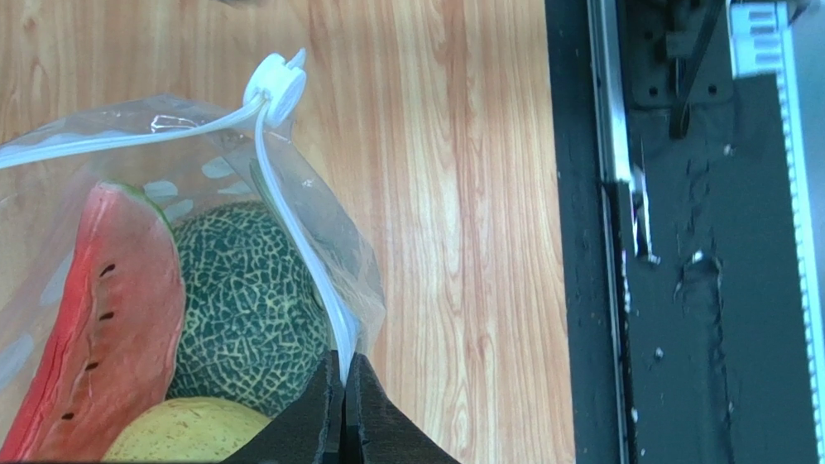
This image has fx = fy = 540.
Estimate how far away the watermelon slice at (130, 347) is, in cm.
19.0
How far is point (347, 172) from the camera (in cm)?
37.1
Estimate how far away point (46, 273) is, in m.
0.370
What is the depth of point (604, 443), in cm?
36.6
